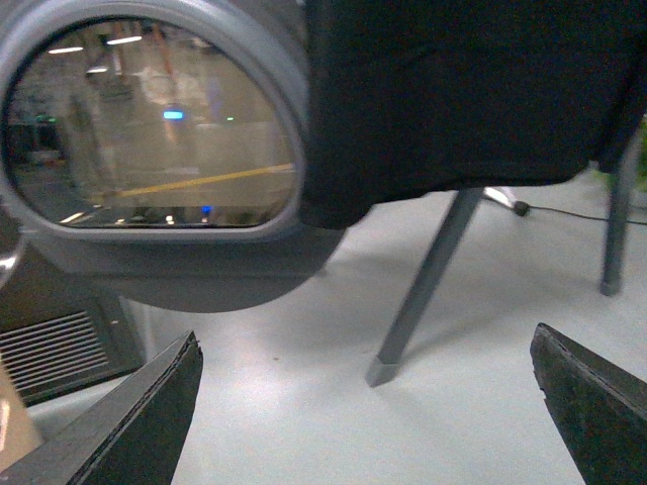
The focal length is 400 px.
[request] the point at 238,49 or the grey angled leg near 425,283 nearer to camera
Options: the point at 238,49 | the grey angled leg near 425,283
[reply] the point at 238,49
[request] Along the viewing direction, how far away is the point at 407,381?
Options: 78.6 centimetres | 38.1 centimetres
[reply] 78.6 centimetres
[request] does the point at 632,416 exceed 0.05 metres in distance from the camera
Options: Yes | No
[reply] Yes
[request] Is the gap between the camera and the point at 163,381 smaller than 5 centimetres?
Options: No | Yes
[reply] No
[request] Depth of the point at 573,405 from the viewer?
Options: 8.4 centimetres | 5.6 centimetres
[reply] 8.4 centimetres
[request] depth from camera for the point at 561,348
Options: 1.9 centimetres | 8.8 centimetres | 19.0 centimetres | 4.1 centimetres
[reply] 8.8 centimetres
